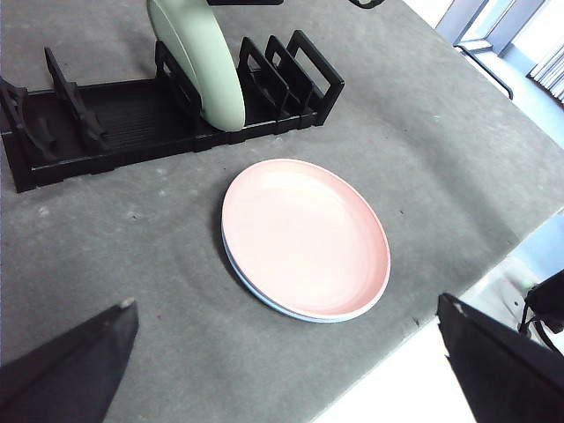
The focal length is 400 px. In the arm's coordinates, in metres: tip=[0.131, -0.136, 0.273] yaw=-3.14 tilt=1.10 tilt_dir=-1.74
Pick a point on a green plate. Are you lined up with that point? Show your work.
Green plate: at (198, 62)
Spot straight below the gripper: below the image
Offset right in the image ≈ -0.056 m
Offset up in the image ≈ 0.296 m
Image right, in the arm's axes = (cos(yaw), sin(yaw)) = (cos(-3.14), sin(-3.14)) = (-1.000, -0.002)
Image up, in the arm's axes = (-sin(yaw), cos(yaw)) = (0.002, -1.000)
Move = offset right * image right + offset up * image up = -0.056 * (-1.000, -0.002) + 0.296 * (0.002, -1.000) = (0.057, -0.296) m
Goal = tip + move = (0.131, -0.136) + (0.057, -0.296) = (0.188, -0.432) m
Length of the move = sqrt(0.057^2 + (-0.296)^2) = 0.301 m
Lined up (within 0.02 m)? 0.301 >= 0.02, so no
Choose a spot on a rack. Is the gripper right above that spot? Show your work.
Rack: at (115, 123)
Spot straight below the gripper: below the image
Offset right in the image ≈ -0.138 m
Offset up in the image ≈ 0.325 m
Image right, in the arm's axes = (cos(yaw), sin(yaw)) = (cos(-3.14), sin(-3.14)) = (-1.000, -0.002)
Image up, in the arm's axes = (-sin(yaw), cos(yaw)) = (0.002, -1.000)
Move = offset right * image right + offset up * image up = -0.138 * (-1.000, -0.002) + 0.325 * (0.002, -1.000) = (0.139, -0.325) m
Goal = tip + move = (0.131, -0.136) + (0.139, -0.325) = (0.270, -0.461) m
Length of the move = sqrt(0.139^2 + (-0.325)^2) = 0.353 m
Lined up (within 0.02 m)? 0.353 >= 0.02, so no
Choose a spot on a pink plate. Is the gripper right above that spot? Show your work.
Pink plate: at (304, 233)
Spot straight below the gripper: below the image
Offset right in the image ≈ 0.097 m
Offset up in the image ≈ 0.228 m
Image right, in the arm's axes = (cos(yaw), sin(yaw)) = (cos(-3.14), sin(-3.14)) = (-1.000, -0.002)
Image up, in the arm's axes = (-sin(yaw), cos(yaw)) = (0.002, -1.000)
Move = offset right * image right + offset up * image up = 0.097 * (-1.000, -0.002) + 0.228 * (0.002, -1.000) = (-0.097, -0.228) m
Goal = tip + move = (0.131, -0.136) + (-0.097, -0.228) = (0.034, -0.364) m
Length of the move = sqrt((-0.097)^2 + (-0.228)^2) = 0.248 m
Lined up (within 0.02 m)? 0.248 >= 0.02, so no
